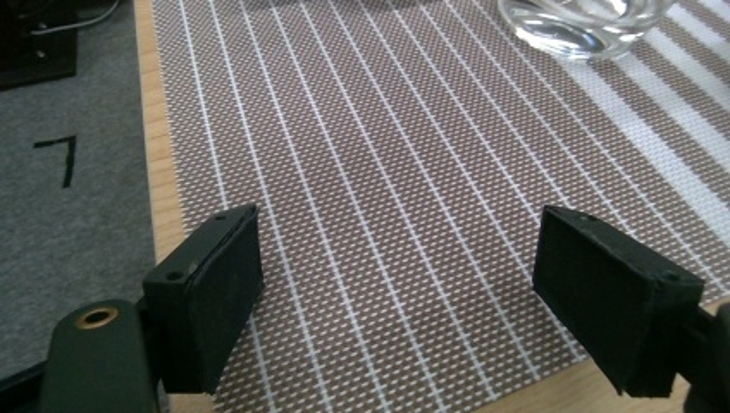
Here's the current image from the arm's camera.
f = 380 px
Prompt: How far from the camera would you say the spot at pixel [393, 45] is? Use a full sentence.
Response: From the lens, the spot at pixel [393, 45] is about 157 mm away.

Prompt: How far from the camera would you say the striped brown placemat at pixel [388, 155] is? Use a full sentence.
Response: From the lens, the striped brown placemat at pixel [388, 155] is about 128 mm away.

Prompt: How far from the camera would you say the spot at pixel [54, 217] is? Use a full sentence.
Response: From the lens, the spot at pixel [54, 217] is about 842 mm away.

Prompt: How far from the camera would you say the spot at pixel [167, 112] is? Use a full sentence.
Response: From the lens, the spot at pixel [167, 112] is about 136 mm away.

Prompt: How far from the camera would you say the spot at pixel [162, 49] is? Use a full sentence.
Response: From the lens, the spot at pixel [162, 49] is about 154 mm away.

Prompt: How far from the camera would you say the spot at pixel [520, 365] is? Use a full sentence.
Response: From the lens, the spot at pixel [520, 365] is about 96 mm away.

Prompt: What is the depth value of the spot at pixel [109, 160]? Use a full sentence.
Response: Relative to the camera, the spot at pixel [109, 160] sits at a depth of 918 mm.

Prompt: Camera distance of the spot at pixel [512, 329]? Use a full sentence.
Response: The spot at pixel [512, 329] appears at a camera distance of 100 mm.

